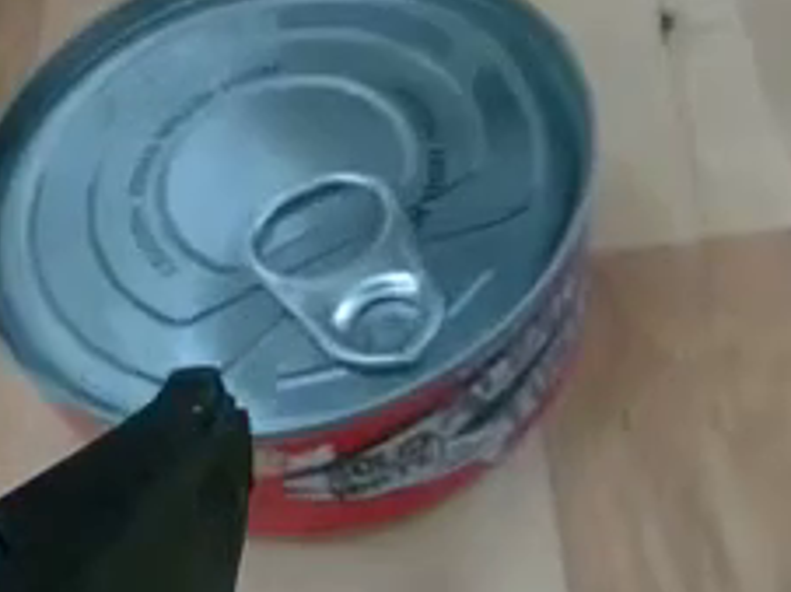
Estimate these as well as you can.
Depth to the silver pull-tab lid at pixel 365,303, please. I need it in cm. 13.6 cm.
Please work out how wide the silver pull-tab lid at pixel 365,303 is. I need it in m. 0.018 m.
